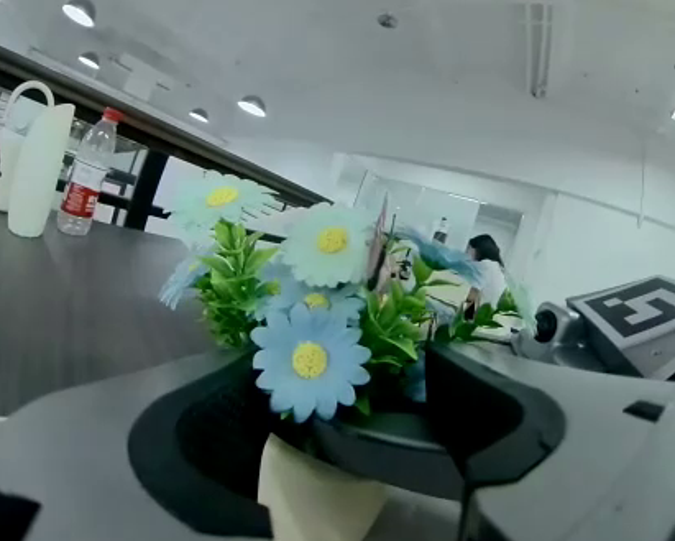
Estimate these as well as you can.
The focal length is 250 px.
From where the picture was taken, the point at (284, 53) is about 3.14 meters away.
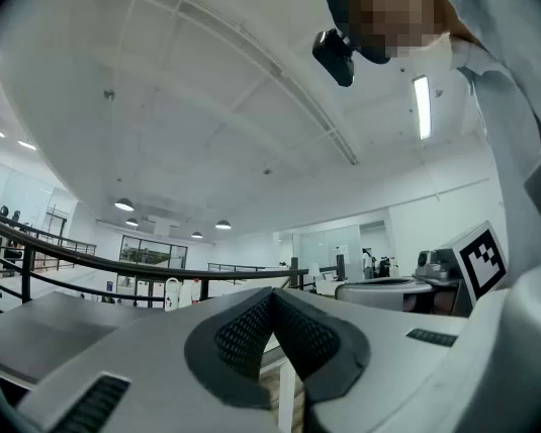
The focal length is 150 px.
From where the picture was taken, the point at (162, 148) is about 3.07 meters away.
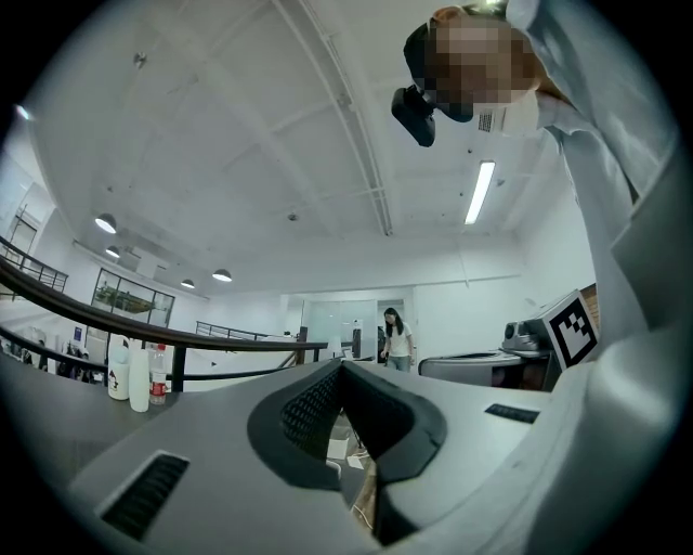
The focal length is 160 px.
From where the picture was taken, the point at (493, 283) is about 2.78 meters away.
